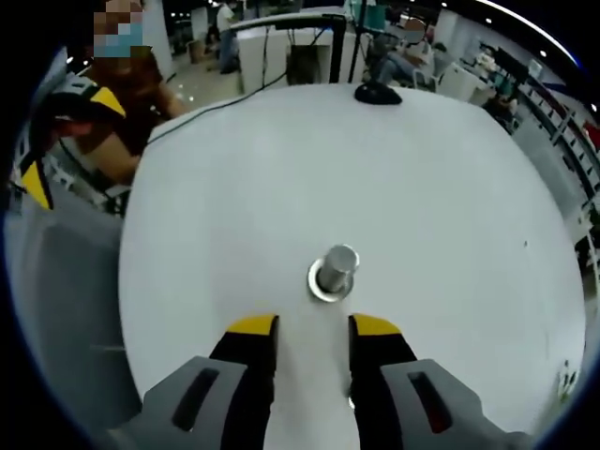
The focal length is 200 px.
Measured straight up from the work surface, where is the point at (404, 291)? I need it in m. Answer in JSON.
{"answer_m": 0.000}
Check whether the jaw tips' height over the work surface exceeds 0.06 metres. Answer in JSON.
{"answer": false}
